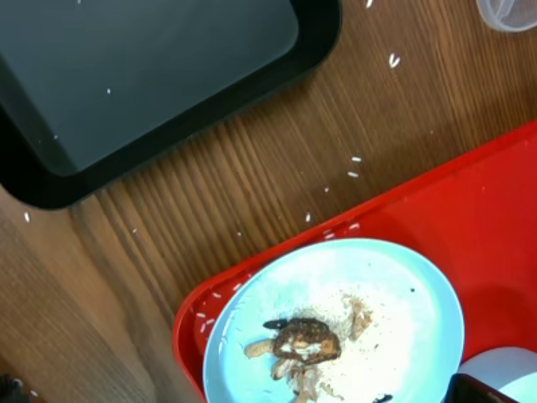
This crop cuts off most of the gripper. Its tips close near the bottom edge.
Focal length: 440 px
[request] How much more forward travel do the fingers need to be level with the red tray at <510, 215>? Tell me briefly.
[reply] Estimated 21.0 cm.
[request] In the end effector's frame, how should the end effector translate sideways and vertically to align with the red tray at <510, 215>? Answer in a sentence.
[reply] Move the gripper 19.2 cm right and 4.4 cm down.
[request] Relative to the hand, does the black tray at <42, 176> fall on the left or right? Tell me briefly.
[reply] Confirmed: left.
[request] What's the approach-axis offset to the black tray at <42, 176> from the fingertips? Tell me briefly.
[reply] Close to 16.7 cm.
